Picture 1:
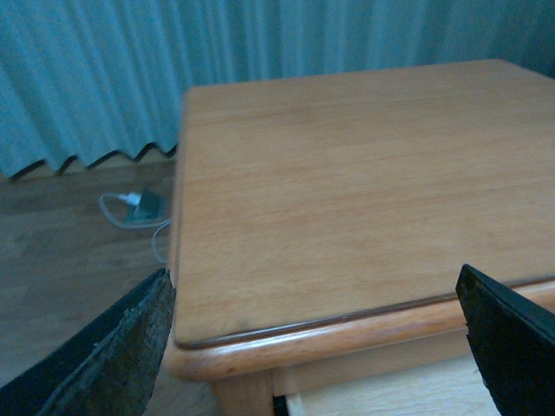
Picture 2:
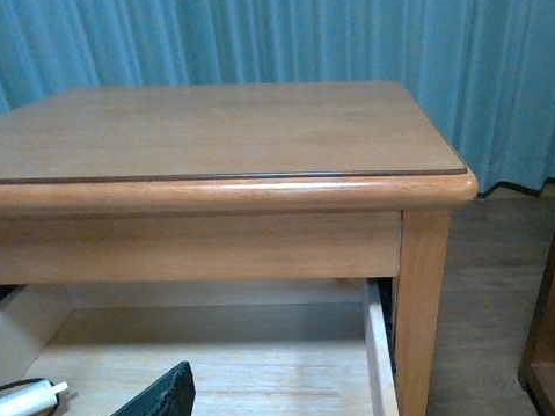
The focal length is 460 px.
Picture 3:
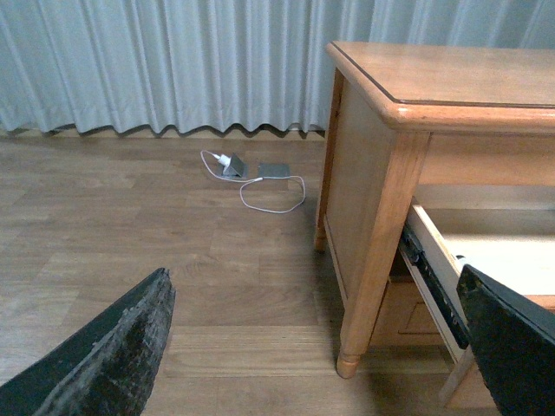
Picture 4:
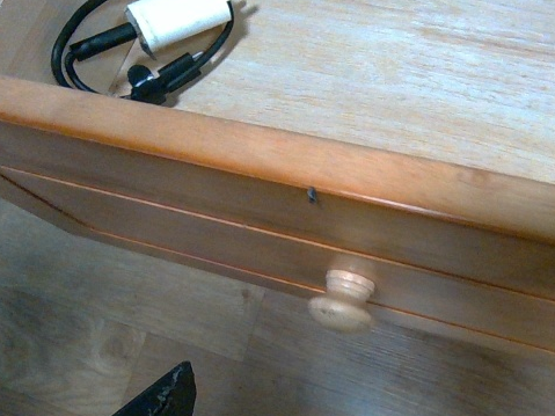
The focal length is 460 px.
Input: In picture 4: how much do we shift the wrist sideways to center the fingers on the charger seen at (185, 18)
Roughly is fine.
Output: Left 84 mm
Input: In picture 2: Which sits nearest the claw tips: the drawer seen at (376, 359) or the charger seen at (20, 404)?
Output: The drawer
